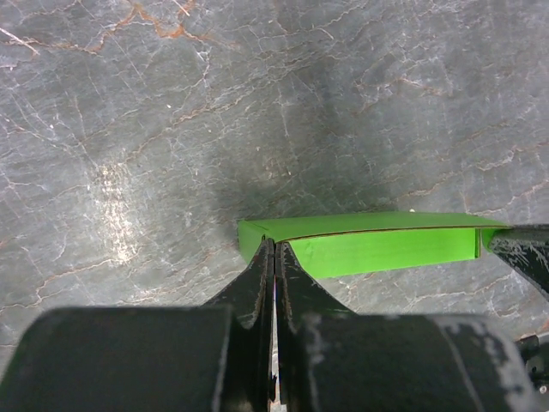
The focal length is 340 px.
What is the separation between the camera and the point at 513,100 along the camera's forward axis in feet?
0.916

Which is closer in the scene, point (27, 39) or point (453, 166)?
point (27, 39)

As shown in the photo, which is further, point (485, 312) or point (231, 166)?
point (485, 312)

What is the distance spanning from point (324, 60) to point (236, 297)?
0.646ft

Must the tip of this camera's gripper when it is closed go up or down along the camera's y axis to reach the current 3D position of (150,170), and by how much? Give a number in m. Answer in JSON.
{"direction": "up", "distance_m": 0.043}

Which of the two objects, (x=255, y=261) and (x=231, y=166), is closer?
(x=255, y=261)

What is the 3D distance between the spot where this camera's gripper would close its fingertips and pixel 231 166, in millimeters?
97

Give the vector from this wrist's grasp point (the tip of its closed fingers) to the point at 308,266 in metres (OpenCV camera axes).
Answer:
(0.016, 0.009, 0.014)

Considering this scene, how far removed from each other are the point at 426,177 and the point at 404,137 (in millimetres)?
38

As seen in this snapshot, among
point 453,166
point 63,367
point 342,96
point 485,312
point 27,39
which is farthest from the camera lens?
point 485,312

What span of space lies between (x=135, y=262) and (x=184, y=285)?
1.40 inches

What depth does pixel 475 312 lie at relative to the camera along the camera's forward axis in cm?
30.6

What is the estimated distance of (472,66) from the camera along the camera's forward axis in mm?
264

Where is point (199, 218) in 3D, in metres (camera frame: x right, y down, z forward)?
(-0.055, 0.008, 0.229)

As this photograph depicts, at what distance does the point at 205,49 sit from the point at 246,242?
0.125 metres

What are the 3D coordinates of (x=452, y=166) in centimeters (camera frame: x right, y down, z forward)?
(14.2, -3.3, 27.4)

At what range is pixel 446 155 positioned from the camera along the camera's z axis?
27.1 centimetres

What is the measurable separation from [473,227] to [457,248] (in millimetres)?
18

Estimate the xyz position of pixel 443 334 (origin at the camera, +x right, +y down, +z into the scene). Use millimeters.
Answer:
(16, 12, 32)

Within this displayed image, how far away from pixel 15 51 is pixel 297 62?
0.546 feet

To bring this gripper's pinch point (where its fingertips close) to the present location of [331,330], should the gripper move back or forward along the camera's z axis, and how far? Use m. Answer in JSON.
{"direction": "back", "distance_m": 0.116}

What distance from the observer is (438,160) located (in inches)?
10.63

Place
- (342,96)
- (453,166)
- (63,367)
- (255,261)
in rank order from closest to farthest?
(63,367) → (255,261) → (342,96) → (453,166)

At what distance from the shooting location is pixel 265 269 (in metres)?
0.110

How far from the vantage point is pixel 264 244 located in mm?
144

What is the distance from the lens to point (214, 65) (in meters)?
0.215

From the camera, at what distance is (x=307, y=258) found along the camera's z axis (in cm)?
16.2
